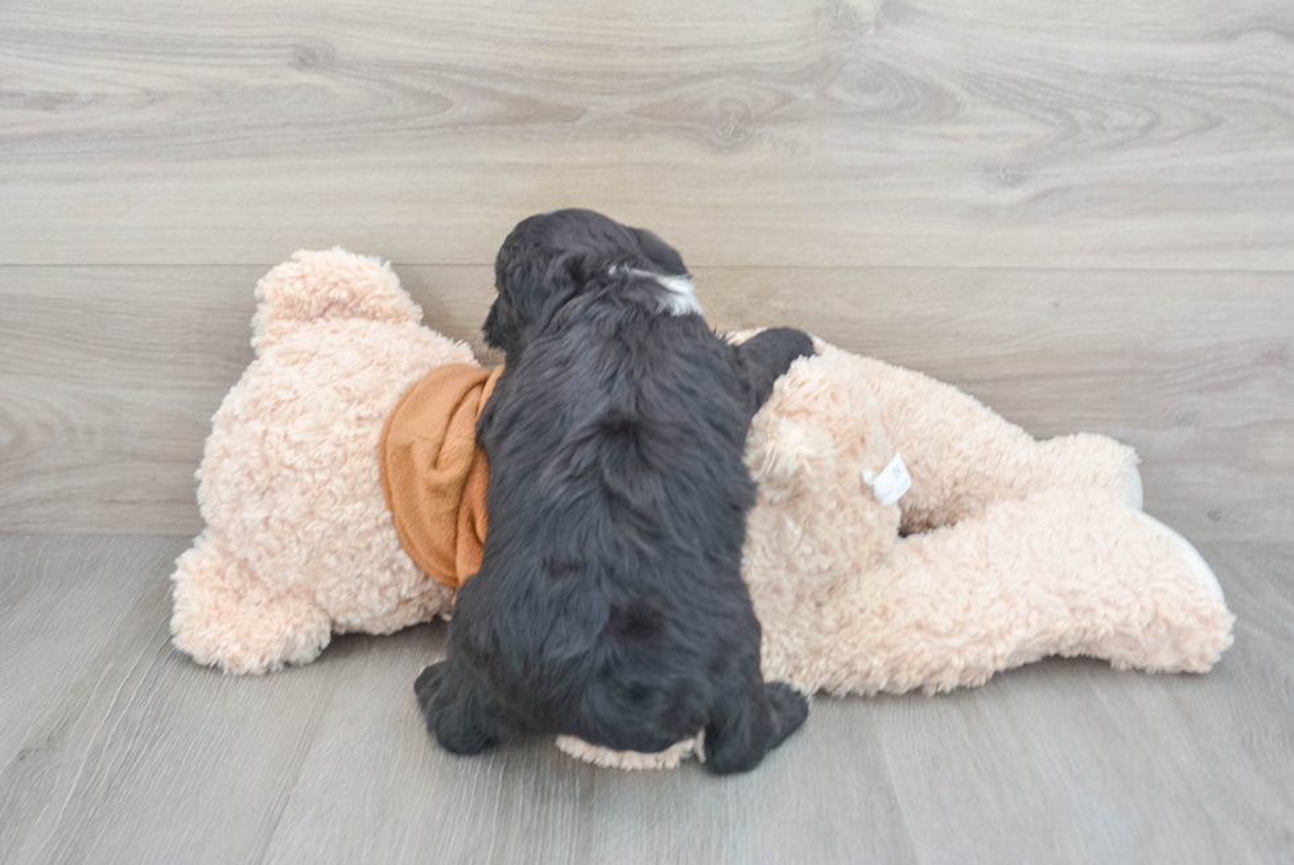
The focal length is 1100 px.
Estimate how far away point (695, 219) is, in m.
0.638
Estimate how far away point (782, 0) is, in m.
0.598
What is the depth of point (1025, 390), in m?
0.670
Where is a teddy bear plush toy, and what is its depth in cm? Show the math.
Pixel: (821, 551)
Opposite edges: (204, 464), (1210, 575)
Size in pixels = √((1210 − 204)² + (575 − 464)²) = 1012 px
Physical size ≈ 53.0 cm
Depth = focal length × physical size ÷ size in pixels = 1100 × 53.0 ÷ 1012 = 57.6 cm
